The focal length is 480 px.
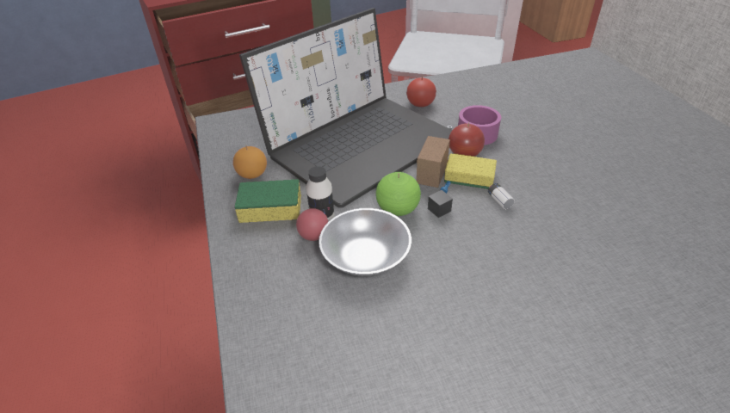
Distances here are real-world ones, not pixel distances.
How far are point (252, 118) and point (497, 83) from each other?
0.645 m

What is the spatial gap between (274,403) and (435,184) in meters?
0.512

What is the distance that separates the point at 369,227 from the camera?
2.808ft

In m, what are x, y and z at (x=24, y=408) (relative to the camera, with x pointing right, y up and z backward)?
(-0.976, -0.579, -1.377)

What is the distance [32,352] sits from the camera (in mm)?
1516

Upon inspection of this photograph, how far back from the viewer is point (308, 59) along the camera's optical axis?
3.357ft

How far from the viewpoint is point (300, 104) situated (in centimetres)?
104.8

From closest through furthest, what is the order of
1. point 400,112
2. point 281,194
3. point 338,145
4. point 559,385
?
point 559,385
point 281,194
point 338,145
point 400,112

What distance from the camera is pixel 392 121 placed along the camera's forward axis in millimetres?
1125

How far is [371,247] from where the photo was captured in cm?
83.2

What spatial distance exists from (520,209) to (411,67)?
118.1cm

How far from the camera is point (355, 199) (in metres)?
0.930

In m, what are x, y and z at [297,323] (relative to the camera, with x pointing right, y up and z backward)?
(-0.102, -0.177, -0.722)

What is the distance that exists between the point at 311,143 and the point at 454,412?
2.131 feet

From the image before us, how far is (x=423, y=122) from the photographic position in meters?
1.120

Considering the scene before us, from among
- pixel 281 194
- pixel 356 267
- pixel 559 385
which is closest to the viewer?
pixel 559 385

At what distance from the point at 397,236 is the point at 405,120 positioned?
0.391 m

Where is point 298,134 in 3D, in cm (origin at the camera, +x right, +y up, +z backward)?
(-14.9, 16.0, -107.1)

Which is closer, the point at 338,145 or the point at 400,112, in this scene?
the point at 338,145

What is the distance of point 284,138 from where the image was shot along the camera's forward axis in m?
1.049

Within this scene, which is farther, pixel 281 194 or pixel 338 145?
pixel 338 145

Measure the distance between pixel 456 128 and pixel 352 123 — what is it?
254 mm

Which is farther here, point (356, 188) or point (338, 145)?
point (338, 145)
